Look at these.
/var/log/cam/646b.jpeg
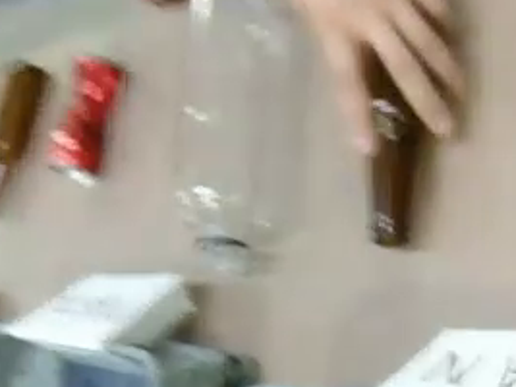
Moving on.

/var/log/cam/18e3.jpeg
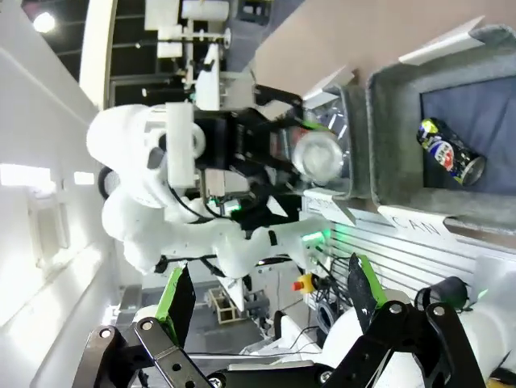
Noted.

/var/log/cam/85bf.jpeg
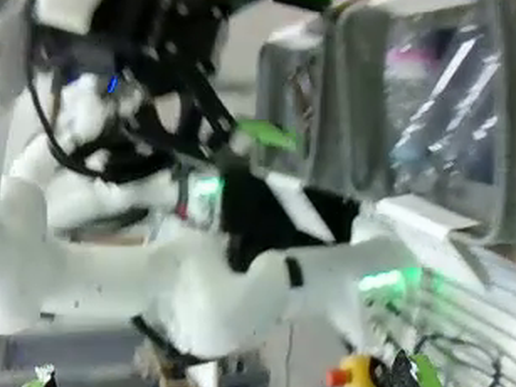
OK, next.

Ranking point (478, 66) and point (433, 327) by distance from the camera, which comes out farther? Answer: The farther one is point (433, 327).
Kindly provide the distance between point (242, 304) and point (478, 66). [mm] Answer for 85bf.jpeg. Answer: 535 mm or so.
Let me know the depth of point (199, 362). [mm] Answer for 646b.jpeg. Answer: 486 mm from the camera.
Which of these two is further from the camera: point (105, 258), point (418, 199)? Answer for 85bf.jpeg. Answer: Point (105, 258) sits farther back.
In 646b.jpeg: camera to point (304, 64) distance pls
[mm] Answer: Somewhere near 580 mm.
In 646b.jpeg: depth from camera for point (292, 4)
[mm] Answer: 611 mm from the camera.
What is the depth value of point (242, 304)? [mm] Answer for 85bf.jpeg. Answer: 960 mm from the camera.
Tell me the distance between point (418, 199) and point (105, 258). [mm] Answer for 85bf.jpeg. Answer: Estimated: 454 mm.
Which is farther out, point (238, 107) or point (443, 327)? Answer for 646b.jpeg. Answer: point (238, 107)
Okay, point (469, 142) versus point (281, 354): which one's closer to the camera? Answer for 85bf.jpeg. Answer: Point (469, 142), I think.
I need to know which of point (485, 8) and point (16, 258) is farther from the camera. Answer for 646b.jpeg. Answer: Point (16, 258) is further.
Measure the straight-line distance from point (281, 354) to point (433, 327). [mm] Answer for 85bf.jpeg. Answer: I get 2626 mm.
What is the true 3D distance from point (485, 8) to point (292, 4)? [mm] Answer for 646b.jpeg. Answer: approx 187 mm
